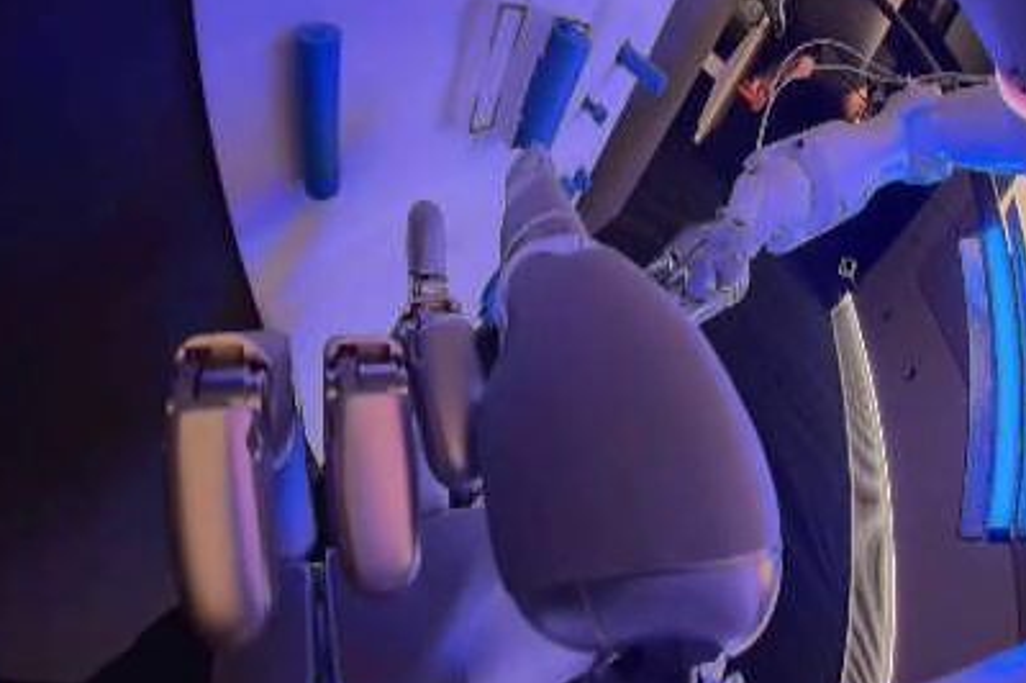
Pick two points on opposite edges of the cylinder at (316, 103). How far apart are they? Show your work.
Physical size ≈ 4.9 cm
Edges: (316, 24), (316, 198)
Size in pixels = 198 − 24 = 174 px
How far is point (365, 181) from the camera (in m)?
0.149
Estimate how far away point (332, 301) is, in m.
0.178
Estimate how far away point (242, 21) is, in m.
0.069
